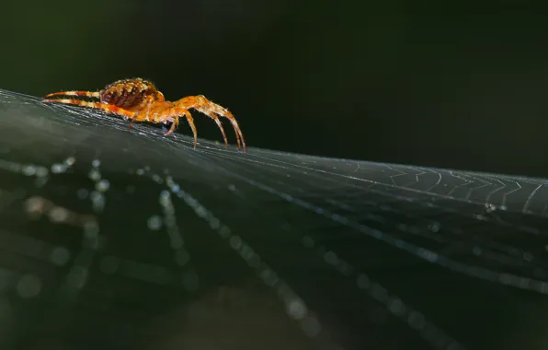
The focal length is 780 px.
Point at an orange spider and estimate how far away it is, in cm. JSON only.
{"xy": [149, 106], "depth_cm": 10.2}
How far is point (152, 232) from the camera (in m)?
0.061
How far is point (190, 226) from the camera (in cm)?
6.2
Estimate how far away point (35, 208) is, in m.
0.057
